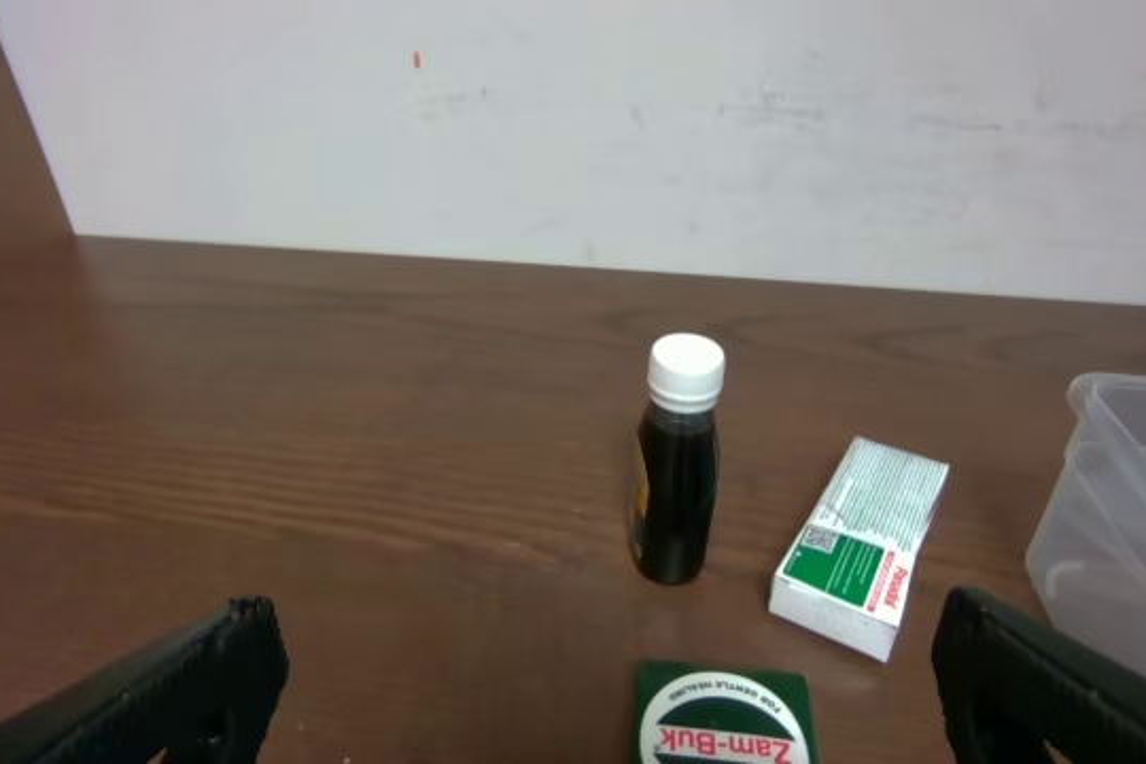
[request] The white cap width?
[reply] 2.8 cm wide.
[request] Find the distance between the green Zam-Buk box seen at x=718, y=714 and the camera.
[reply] Looks like 23.5 cm.
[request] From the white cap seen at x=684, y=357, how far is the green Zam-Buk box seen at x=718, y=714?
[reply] I get 12.8 cm.
